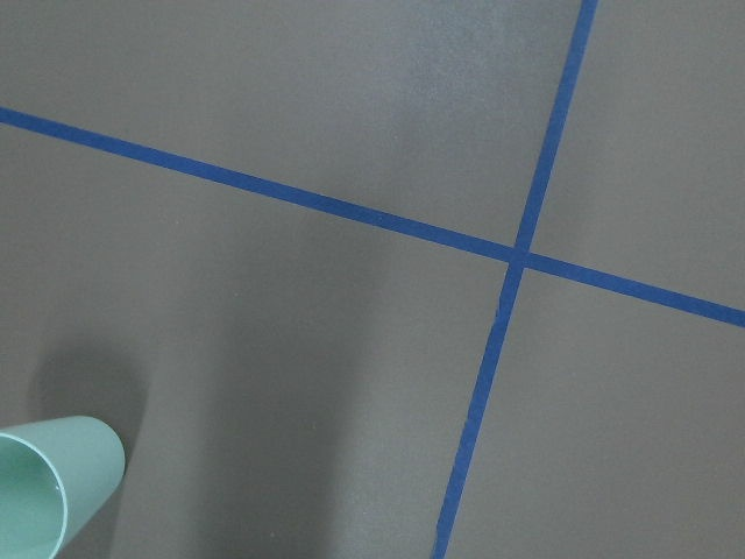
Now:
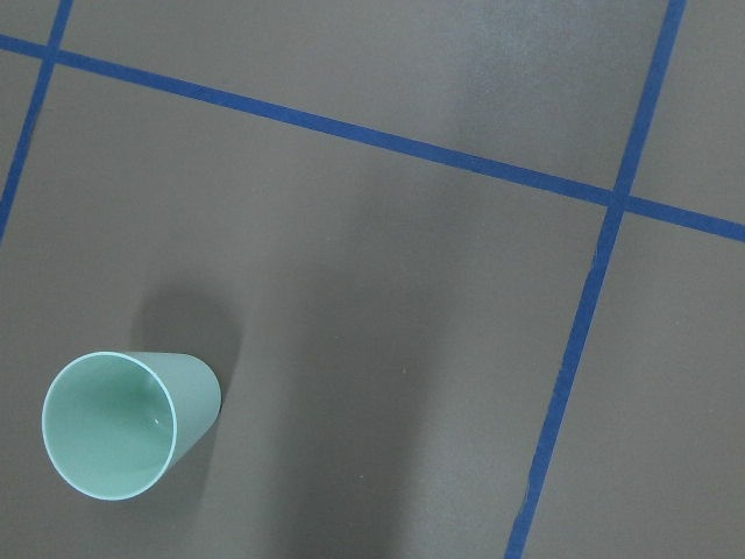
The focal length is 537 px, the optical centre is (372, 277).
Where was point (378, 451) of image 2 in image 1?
[289, 508]
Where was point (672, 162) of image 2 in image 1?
[568, 220]
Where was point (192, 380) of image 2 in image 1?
[90, 449]
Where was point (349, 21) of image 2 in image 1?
[256, 74]
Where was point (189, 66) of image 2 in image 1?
[89, 115]
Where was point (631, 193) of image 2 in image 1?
[530, 250]
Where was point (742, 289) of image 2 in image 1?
[632, 341]
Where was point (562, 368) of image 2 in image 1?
[468, 420]
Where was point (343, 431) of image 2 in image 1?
[254, 489]
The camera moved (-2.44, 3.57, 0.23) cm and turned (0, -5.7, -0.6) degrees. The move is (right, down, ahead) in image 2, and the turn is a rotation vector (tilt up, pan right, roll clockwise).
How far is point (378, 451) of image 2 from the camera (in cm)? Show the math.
Match in image 1: (289, 508)
Lens distortion: small
Corrected for the turn = (289, 508) rotated by (0, 5.7, 0.6) degrees = (341, 505)
Disparity in y = 505 - 451 = 54 px
Pixels from centre = 505 - 277 = 228 px
Depth = (focal length · move down - pixels from centre · move ahead) / disparity = (537 · 3.57 - 228 · 0.23) / 54 = (1917.09 - 52.44) / 54 = 1864.65 / 54 = 34.5 cm
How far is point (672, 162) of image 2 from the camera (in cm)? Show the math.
Match in image 1: (568, 220)
Lens distortion: small
Corrected for the turn = (568, 220) rotated by (0, 5.7, 0.6) degrees = (632, 220)
Disparity in y = 220 - 162 = 58 px
Pixels from centre = 220 - 277 = -57 px
Depth = (focal length · move down - pixels from centre · move ahead) / disparity = (537 · 3.57 - (-57) · 0.23) / 58 = (1917.09 - (-13.11)) / 58 = 1930.2 / 58 = 33.3 cm
